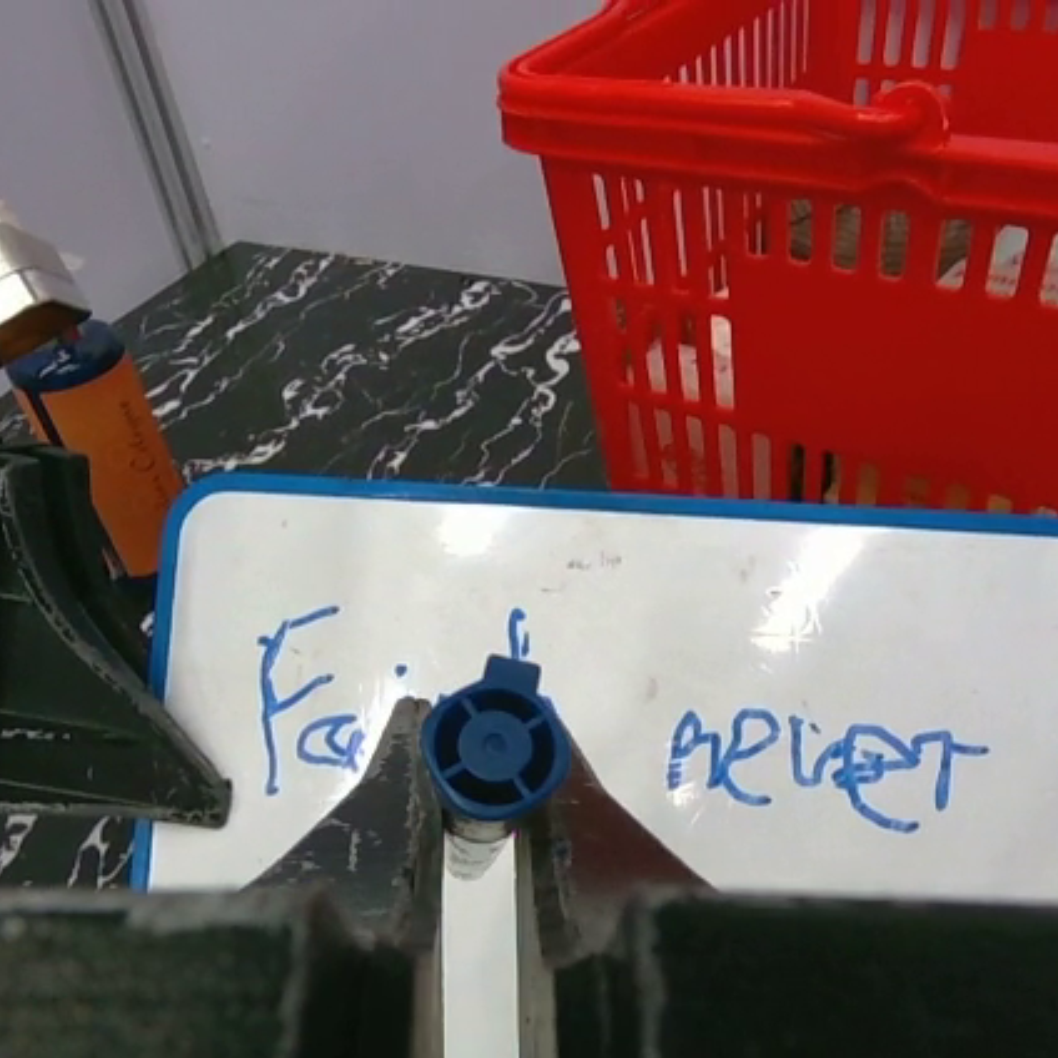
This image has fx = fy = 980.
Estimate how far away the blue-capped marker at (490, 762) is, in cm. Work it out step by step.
True size ≈ 1.5 cm
Edges: (432, 777), (568, 744)
Size in pixels = √((568 - 432)² + (777 - 744)²) = 140 px
Depth = focal length · true size / size in pixels = 980 · 1.5 / 140 = 10.5 cm
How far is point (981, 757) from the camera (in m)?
0.275
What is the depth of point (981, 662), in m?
0.277
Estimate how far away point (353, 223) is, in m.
0.810
